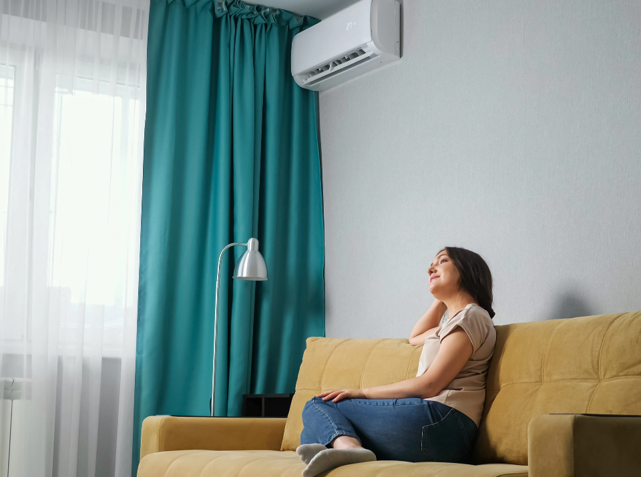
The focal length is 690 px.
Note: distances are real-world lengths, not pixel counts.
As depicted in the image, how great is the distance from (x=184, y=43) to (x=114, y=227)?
1.06 metres

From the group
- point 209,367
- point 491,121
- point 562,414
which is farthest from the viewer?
point 209,367

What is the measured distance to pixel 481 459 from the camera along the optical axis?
201cm

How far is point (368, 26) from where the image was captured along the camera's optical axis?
337cm

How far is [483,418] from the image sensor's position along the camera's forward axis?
2062mm

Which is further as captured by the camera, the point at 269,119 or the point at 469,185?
the point at 269,119

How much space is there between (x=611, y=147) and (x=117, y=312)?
232cm

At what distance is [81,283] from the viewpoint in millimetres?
3270

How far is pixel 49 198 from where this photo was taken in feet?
10.7

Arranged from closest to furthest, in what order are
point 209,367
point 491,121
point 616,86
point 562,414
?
point 562,414 → point 616,86 → point 491,121 → point 209,367

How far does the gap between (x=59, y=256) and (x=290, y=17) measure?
184 cm

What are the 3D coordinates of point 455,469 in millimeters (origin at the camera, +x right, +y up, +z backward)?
(300, -511, -1539)

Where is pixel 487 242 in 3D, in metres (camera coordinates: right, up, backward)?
(0.69, -0.02, -2.86)

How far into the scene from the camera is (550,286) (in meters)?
2.58

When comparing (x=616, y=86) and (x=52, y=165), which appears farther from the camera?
(x=52, y=165)

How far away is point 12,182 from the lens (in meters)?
3.20

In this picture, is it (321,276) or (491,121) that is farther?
(321,276)

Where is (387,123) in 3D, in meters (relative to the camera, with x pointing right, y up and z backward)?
(0.34, 0.58, -3.50)

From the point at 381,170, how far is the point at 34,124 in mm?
1684

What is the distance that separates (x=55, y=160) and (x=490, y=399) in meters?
2.31

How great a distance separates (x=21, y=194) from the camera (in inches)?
126

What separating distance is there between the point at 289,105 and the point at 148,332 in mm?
1495

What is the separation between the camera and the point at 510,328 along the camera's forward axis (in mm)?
2162
